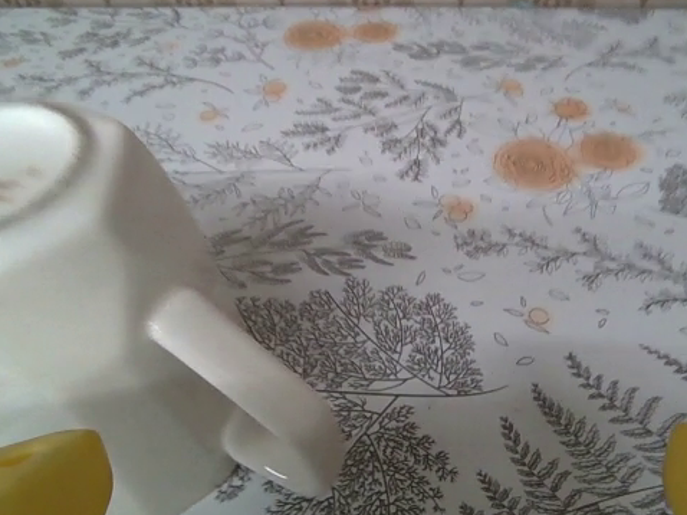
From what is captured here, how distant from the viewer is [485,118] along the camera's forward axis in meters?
0.304

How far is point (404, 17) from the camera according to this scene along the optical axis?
383 millimetres

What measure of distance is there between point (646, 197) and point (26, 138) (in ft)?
0.823

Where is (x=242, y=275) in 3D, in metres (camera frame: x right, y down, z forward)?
(-0.043, 0.007, 0.242)

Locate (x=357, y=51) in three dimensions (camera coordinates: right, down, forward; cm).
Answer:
(0.9, -13.3, 35.7)

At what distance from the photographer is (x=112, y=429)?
137mm

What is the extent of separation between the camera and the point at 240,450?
0.178 m

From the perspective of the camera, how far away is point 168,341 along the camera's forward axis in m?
0.130

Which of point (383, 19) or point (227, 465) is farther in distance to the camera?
point (383, 19)

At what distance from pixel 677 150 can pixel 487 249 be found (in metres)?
0.127

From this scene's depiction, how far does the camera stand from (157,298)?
129 mm

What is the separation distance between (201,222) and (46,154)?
0.459ft

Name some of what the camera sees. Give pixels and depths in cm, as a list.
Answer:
- white mug (46, 312): 11.3 cm

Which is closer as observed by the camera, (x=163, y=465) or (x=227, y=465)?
(x=163, y=465)

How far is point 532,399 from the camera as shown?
19.6cm

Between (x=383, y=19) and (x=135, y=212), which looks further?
(x=383, y=19)

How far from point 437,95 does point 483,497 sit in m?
0.222

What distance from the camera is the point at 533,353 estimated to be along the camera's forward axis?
20.8cm
